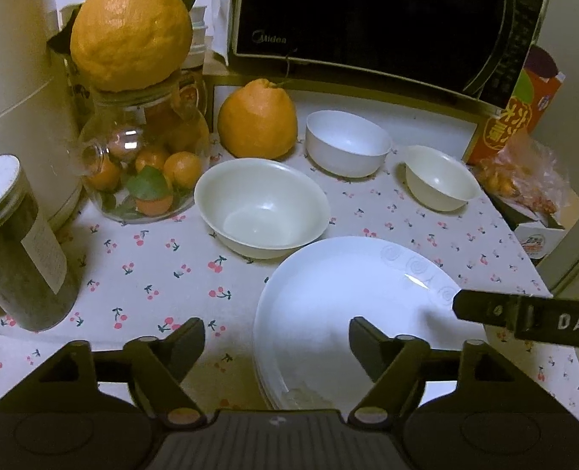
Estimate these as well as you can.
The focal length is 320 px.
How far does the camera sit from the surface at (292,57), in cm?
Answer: Roughly 34.1 centimeters from the viewpoint.
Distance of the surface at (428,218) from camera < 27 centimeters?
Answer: No.
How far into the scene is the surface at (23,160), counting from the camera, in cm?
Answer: It's about 18.1 centimeters away.
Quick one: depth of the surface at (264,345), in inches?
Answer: Roughly 7.5 inches from the viewpoint.
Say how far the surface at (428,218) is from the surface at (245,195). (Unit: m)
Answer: I get 0.224 meters.
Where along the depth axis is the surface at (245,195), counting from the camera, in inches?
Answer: About 12.2 inches from the camera.
